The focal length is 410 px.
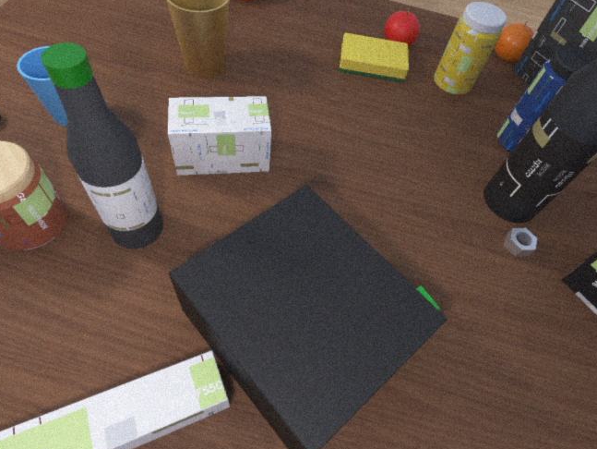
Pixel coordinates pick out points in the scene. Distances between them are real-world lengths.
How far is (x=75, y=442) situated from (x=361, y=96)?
22.70 inches

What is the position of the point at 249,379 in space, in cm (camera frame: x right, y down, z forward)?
(-3.9, 12.5, 33.2)

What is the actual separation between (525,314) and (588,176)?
27.9 centimetres

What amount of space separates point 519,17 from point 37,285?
8.930 ft

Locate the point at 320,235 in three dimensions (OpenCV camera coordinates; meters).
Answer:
(0.022, 0.011, 0.404)

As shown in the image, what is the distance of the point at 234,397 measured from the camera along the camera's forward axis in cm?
40.3

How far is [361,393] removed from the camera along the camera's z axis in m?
0.327

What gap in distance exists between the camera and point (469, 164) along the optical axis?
606 mm

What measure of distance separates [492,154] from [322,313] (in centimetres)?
41.9

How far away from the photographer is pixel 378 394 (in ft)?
1.370

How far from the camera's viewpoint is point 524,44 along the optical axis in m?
0.712

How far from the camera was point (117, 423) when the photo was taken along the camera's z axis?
0.346 metres

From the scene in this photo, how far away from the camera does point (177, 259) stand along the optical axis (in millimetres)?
478

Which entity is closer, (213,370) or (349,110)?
(213,370)

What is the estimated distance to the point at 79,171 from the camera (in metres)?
0.371

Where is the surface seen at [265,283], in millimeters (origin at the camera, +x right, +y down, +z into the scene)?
(-30, 53, 371)

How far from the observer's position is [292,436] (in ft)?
1.052

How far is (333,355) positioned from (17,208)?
1.102ft

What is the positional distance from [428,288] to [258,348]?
24.1cm
